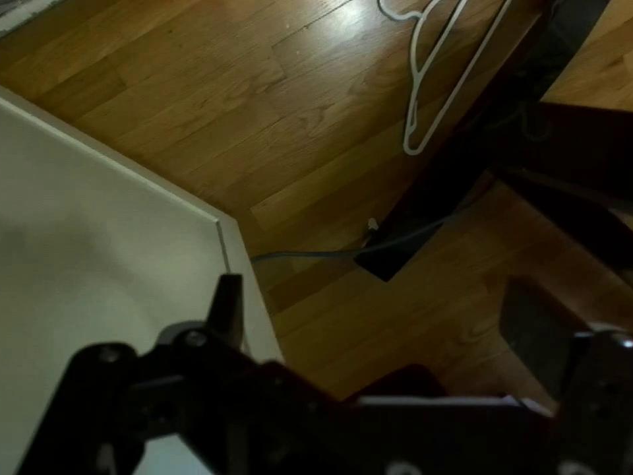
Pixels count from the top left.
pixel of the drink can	Not in frame.
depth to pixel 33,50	0.74 meters.
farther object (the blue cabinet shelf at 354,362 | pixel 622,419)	Not in the image.
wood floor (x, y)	281,152
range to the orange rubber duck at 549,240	Not visible.
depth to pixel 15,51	0.73 meters.
